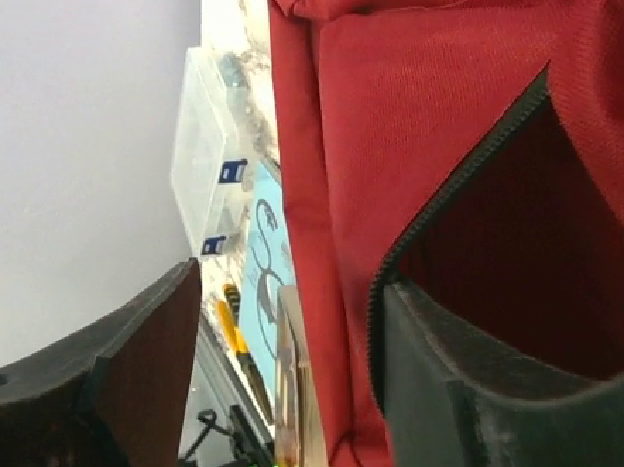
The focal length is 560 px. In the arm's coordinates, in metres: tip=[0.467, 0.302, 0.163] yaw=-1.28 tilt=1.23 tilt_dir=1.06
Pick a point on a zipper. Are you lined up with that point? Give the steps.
Zipper: pixel (527, 110)
Where the gripper would land if lowered straight down: (498, 240)
Offset right in the picture ≈ 0.057 m
Offset up in the picture ≈ 0.040 m
Picture right, in the arm's axes = (cos(yaw), sin(yaw)) = (cos(-1.28), sin(-1.28)) = (0.287, -0.958)
Picture up, in the arm's axes = (-sin(yaw), cos(yaw)) = (0.958, 0.287)
Move = offset right × picture right + offset up × picture up = 0.057 × (0.287, -0.958) + 0.040 × (0.958, 0.287) = (0.055, -0.043) m
New position = tip + move = (0.467, 0.302) + (0.055, -0.043) = (0.522, 0.259) m
Distance to move = √(0.055² + (-0.043)²) = 0.070 m
Lined up (within 0.02 m)? 0.070 ≥ 0.02, so no
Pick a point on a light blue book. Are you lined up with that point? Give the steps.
Light blue book: pixel (267, 265)
Where the gripper would land if lowered straight down: (498, 240)
Offset right in the picture ≈ -0.329 m
Offset up in the picture ≈ -0.087 m
Picture right, in the arm's axes = (cos(yaw), sin(yaw)) = (cos(-1.28), sin(-1.28)) = (0.287, -0.958)
Picture up, in the arm's axes = (-sin(yaw), cos(yaw)) = (0.958, 0.287)
Move = offset right × picture right + offset up × picture up = -0.329 × (0.287, -0.958) + (-0.087) × (0.958, 0.287) = (-0.178, 0.290) m
New position = tip + move = (0.467, 0.302) + (-0.178, 0.290) = (0.289, 0.592) m
Distance to move = √((-0.178)² + 0.290²) = 0.340 m
Lined up (within 0.02 m)? 0.340 ≥ 0.02, so no
